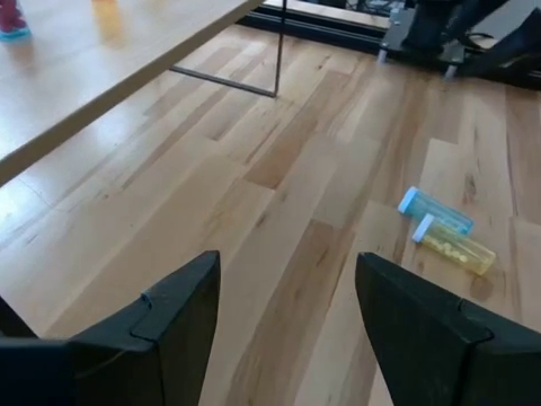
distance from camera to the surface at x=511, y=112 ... 501 mm
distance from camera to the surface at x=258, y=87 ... 510 mm
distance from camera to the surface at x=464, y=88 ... 541 mm
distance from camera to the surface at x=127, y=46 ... 251 mm
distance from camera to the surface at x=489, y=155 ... 430 mm
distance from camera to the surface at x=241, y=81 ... 518 mm
